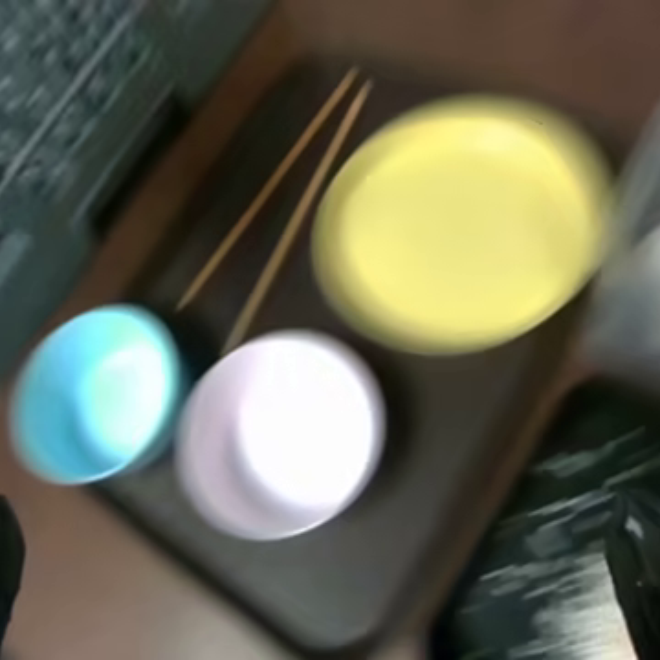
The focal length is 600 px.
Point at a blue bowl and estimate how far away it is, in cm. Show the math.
Location: (98, 391)
Edges: (11, 423), (179, 367)
Size in pixels = √((179 - 11)² + (423 - 367)²) = 177 px
Actual size ≈ 12.4 cm
Distance = focal length × actual size / size in pixels = 600 × 12.4 / 177 = 42.0 cm
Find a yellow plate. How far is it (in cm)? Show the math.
Location: (464, 204)
Edges: (316, 225), (602, 225)
Size in pixels = 602 - 316 = 286 px
Actual size ≈ 18.9 cm
Distance = focal length × actual size / size in pixels = 600 × 18.9 / 286 = 39.7 cm
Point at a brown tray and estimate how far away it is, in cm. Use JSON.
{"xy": [330, 585], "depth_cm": 35.5}
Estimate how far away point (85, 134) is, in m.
0.460
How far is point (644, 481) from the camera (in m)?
0.330
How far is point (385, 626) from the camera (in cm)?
33.7
